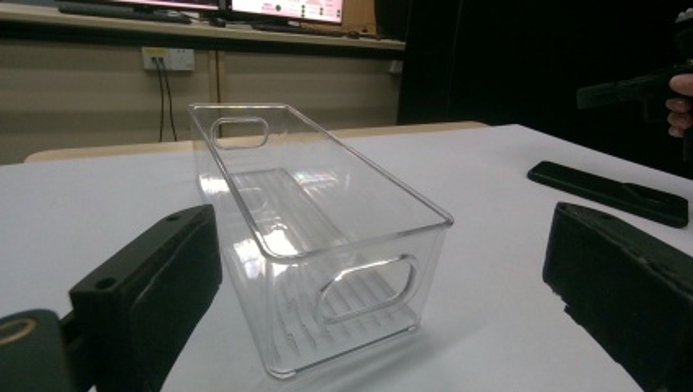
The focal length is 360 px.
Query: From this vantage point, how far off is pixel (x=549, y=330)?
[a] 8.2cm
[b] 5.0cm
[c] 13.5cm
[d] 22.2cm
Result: d
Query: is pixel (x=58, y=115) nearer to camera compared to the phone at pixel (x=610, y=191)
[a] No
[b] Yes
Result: a
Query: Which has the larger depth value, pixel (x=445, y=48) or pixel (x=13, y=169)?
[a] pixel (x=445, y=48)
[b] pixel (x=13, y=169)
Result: a
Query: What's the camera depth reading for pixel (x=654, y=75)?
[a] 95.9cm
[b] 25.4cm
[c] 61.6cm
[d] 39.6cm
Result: d
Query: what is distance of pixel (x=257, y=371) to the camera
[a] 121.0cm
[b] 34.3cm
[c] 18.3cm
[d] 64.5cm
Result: c
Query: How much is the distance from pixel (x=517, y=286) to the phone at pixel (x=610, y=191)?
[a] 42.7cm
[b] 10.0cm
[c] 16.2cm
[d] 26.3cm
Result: d
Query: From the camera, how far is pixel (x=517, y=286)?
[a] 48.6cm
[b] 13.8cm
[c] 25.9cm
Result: c
